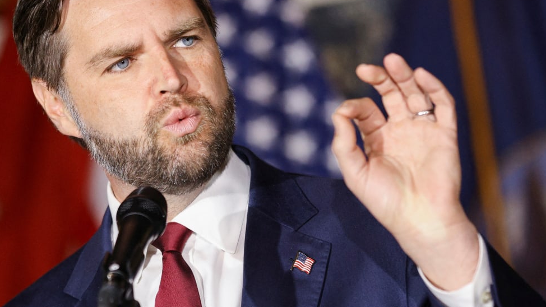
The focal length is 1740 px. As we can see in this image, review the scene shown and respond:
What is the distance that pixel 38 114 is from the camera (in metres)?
6.79

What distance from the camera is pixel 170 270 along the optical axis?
9.69ft

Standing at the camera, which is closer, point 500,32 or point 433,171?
point 433,171

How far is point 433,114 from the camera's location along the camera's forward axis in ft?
8.45

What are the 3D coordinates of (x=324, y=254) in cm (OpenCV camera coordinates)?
(9, 17, 290)

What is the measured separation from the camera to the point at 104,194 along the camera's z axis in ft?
21.0

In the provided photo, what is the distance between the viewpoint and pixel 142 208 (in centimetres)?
231

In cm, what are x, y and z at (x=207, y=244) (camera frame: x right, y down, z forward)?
(-12, 16, 304)

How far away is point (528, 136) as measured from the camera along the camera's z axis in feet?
20.2

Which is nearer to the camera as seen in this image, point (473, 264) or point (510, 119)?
point (473, 264)

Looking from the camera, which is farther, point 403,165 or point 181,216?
point 181,216

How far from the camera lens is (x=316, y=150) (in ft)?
21.7

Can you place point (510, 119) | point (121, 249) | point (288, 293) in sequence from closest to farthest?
point (121, 249), point (288, 293), point (510, 119)

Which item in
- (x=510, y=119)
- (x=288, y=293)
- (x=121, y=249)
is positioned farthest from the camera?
(x=510, y=119)

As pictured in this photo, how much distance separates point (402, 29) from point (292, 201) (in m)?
3.56

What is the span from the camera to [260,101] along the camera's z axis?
6634 mm

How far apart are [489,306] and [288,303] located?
51 centimetres

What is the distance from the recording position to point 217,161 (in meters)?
2.98

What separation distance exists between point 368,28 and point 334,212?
16.0 feet

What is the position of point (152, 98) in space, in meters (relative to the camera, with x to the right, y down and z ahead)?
(-0.20, -0.09, 2.88)

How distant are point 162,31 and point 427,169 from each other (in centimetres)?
71

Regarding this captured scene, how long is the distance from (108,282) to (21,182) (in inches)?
184

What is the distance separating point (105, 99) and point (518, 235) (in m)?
3.34
